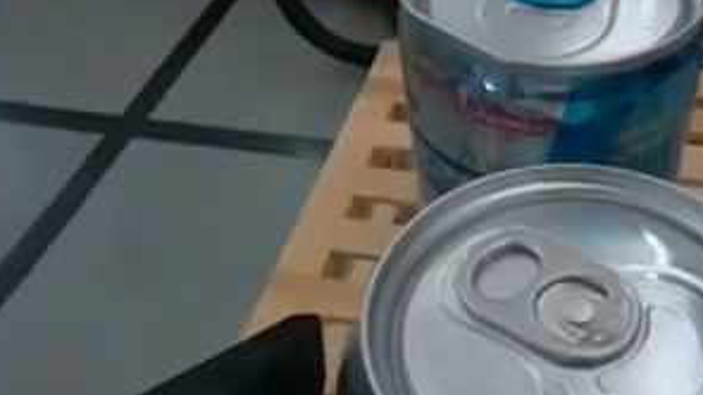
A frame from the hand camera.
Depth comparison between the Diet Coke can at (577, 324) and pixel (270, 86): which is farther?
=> Pixel (270, 86).
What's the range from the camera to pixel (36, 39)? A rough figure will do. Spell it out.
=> Two hundred forty-four centimetres.
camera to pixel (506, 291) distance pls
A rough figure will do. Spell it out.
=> Ten centimetres.
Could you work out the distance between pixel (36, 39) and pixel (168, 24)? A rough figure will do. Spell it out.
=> Thirty-seven centimetres.
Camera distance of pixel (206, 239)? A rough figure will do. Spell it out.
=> One hundred seventy-five centimetres.
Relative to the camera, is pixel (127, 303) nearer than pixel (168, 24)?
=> Yes.
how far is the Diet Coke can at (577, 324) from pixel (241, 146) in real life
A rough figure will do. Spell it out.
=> One hundred ninety centimetres.
